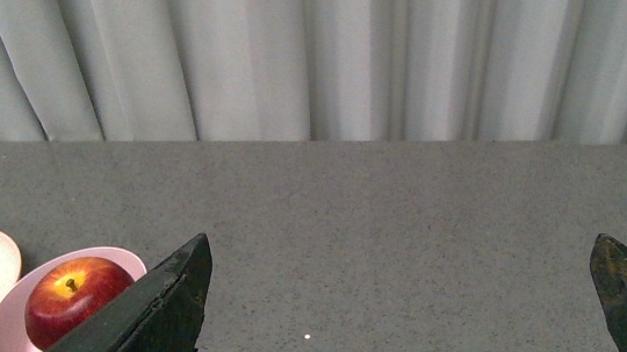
Getting the TCP in line with the apple @ (x=74, y=296) takes 8.7 inches left and 8.2 inches down.
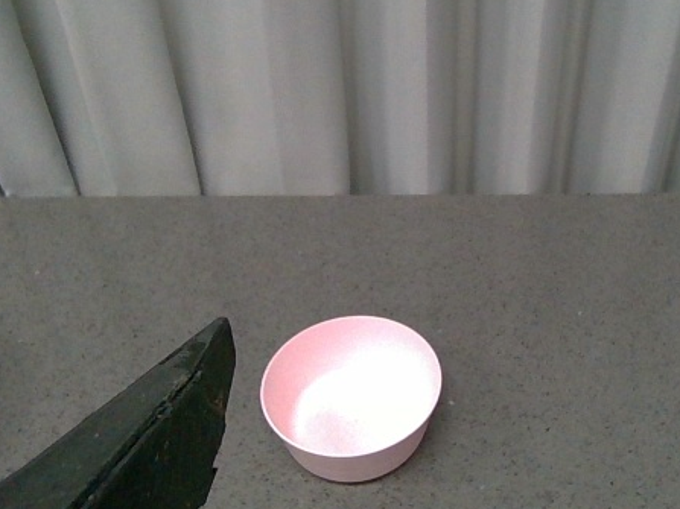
Getting the TCP in line with the bowl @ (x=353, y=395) takes 2.2 inches left and 10.7 inches down.
